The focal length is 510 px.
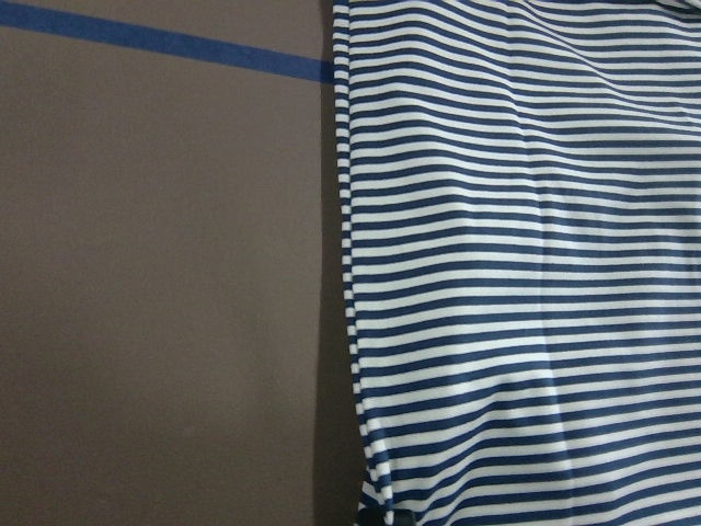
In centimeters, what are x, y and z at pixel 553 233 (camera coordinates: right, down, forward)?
(8.3, -1.3, 21.0)

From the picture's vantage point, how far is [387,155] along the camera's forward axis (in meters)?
0.195

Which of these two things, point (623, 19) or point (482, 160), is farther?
point (623, 19)

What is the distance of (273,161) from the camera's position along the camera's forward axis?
18.9 centimetres

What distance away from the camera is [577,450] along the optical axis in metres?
0.188

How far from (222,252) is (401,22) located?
122mm

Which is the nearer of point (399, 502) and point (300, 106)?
point (399, 502)

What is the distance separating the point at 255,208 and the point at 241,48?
6.6 centimetres

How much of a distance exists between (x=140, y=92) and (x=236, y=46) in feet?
0.135

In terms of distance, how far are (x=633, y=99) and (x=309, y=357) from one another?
196 millimetres

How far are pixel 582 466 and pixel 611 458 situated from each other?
15 millimetres

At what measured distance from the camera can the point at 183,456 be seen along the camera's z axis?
15.7 cm

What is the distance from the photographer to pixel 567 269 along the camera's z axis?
0.209 m

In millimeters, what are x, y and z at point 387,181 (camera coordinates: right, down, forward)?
(14, -32, 193)

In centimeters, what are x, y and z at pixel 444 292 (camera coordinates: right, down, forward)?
(3.4, 0.9, 18.4)

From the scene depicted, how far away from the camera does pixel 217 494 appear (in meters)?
0.156

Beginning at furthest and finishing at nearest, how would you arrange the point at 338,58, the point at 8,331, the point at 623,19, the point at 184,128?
1. the point at 623,19
2. the point at 338,58
3. the point at 184,128
4. the point at 8,331

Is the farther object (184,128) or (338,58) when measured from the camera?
(338,58)

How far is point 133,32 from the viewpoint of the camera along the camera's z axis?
0.616 ft

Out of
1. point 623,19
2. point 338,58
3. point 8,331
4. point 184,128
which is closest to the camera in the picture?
point 8,331

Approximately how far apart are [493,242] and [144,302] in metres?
0.128

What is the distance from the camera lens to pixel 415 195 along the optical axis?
19.2 cm

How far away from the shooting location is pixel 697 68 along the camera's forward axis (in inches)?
9.94
